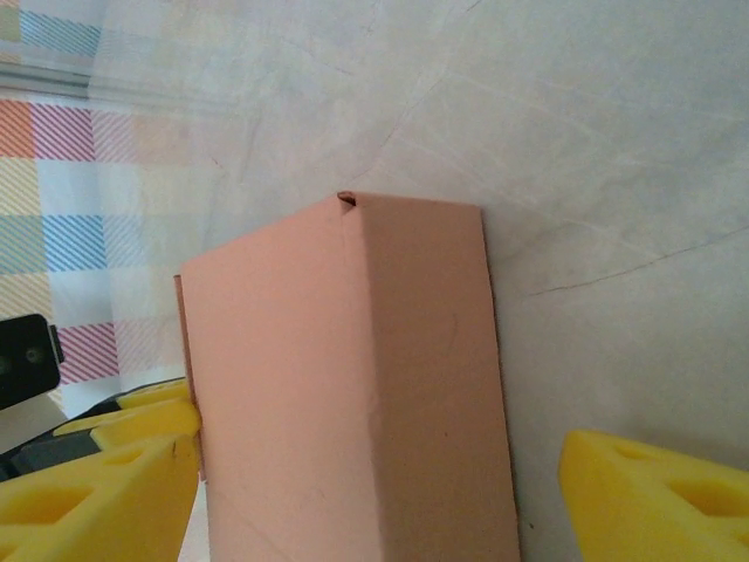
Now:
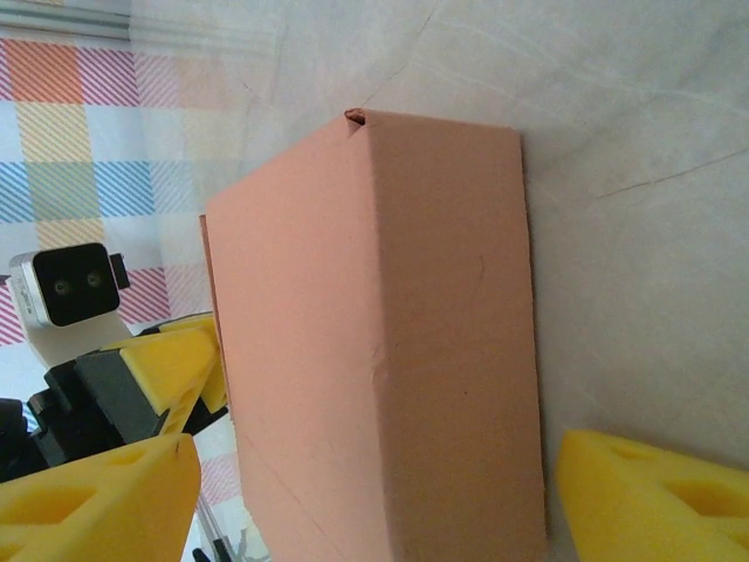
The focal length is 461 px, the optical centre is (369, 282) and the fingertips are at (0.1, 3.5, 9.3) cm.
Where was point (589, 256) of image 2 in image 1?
[526, 340]
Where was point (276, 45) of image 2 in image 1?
[248, 130]
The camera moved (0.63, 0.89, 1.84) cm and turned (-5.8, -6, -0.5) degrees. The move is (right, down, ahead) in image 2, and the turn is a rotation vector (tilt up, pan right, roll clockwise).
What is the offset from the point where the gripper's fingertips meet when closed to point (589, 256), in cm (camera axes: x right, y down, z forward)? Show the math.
In image 1: (526, 340)
Lens distortion: small
Corrected for the turn = (526, 340) rotated by (5.8, 6, 0.5) degrees = (580, 296)
Parallax in y = 296 - 256 = 40 px
Pixels from centre = 296 - 282 = 14 px
Depth = (focal length * move down - pixels from centre * move ahead) / parallax = (461 * 0.89 - 14 * 1.84) / 40 = (410.29 - 25.76) / 40 = 384.53 / 40 = 9.6 cm
Right of the camera = (x - centre x) * depth / focal length = (589 - 369) * 9.6 / 461 = 4.6 cm
Down from the camera = (y - centre y) * depth / focal length = (256 - 282) * 9.6 / 461 = -0.5 cm
From the fingertips = (right, down, depth) - fingertips = (4.6, -0.5, 9.6) - (0.1, 3.5, 9.3) = (4.5, -4.0, 0.3) cm
Would the fingertips close on that exact spot? no
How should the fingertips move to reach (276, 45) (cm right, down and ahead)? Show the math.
In image 1: (248, 130)
Lens distortion: small, but the point shifts too little to triangulate reliably
Depth by eye ~ 21.3 cm
Right of the camera = (x - centre x) * depth / focal length = (276 - 369) * 21.3 / 461 = -4.3 cm
Down from the camera = (y - centre y) * depth / focal length = (45 - 282) * 21.3 / 461 = -11.0 cm
From the fingertips = (right, down, depth) - fingertips = (-4.3, -11.0, 21.3) - (0.1, 3.5, 9.3) = (-4.4, -14.5, 12.0) cm
Would the fingertips close on that exact spot? no
